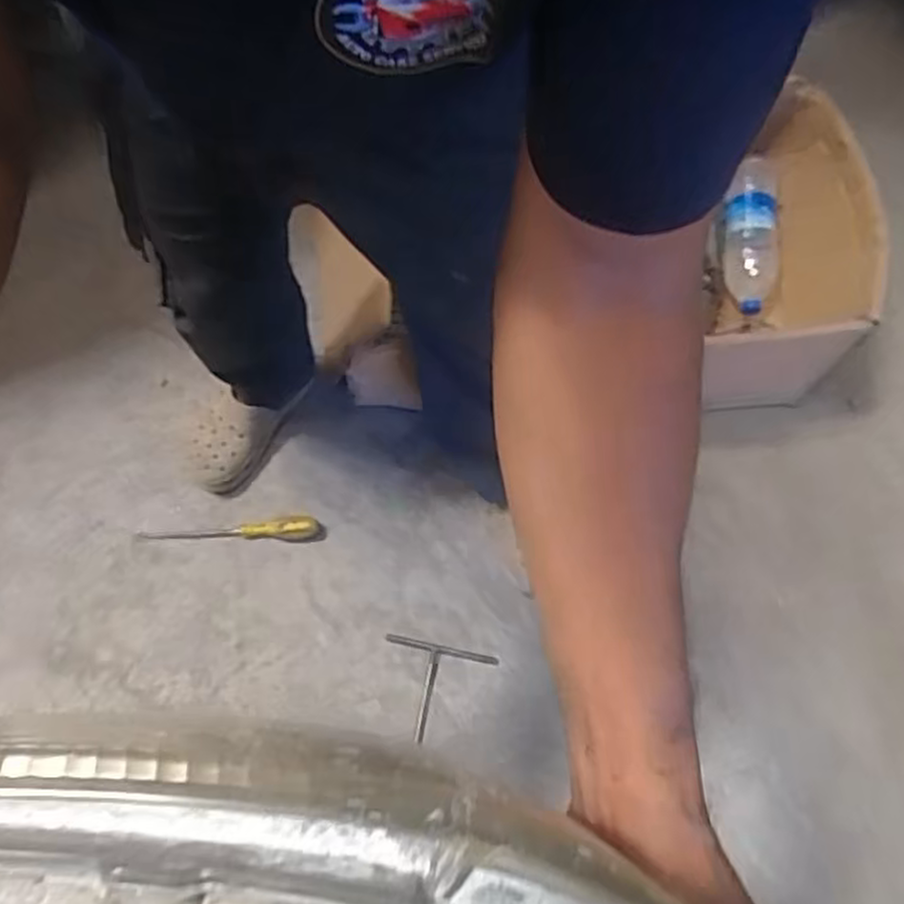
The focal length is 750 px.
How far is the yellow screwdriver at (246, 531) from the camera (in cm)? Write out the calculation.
Edges: (137, 533), (324, 532)
Actual span parallel to the image plane: about 28.6 cm
Span in pixels = sqrt((324 - 137)^2 + (533 - 532)^2) = 187 px
Depth = focal length * actual span / span in pixels = 750 * 28.6 / 187 = 114.7 cm
